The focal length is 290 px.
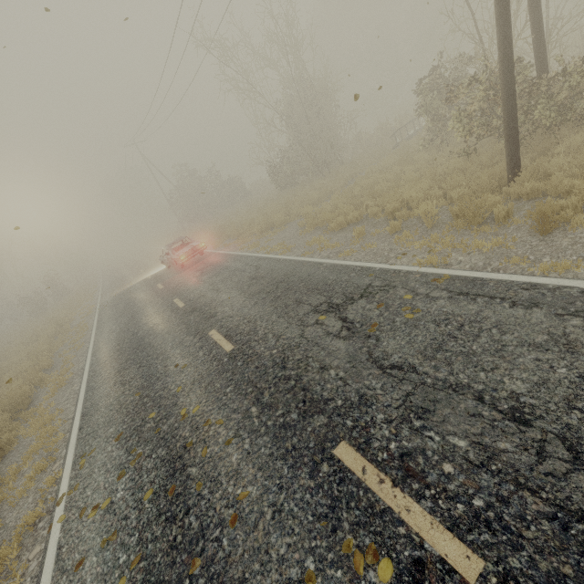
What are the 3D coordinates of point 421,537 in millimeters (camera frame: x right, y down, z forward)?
(1023, 1948, 2312)

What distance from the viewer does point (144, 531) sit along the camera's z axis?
3.55 meters

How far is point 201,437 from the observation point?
4410mm

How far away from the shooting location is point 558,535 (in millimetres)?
2008

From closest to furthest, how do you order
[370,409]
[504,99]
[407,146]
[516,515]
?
1. [516,515]
2. [370,409]
3. [504,99]
4. [407,146]

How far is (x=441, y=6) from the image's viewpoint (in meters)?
29.2

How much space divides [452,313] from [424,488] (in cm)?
252

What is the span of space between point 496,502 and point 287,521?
185cm

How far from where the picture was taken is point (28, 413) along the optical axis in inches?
355

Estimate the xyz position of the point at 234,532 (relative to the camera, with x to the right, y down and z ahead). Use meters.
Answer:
(-0.60, 2.49, 3.02)

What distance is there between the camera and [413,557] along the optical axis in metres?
2.24

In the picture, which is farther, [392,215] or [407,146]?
[407,146]

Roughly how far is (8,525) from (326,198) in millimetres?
16725

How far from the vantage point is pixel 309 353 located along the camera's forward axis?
4.91 m

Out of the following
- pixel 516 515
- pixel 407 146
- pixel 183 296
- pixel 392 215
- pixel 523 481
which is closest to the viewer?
pixel 516 515

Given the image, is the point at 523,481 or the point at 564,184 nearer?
the point at 523,481

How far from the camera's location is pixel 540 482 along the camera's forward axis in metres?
2.28

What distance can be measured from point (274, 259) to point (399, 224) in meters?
4.44

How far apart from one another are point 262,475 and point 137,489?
2.12 metres

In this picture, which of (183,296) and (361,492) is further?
(183,296)

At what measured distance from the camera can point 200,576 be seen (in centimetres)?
283
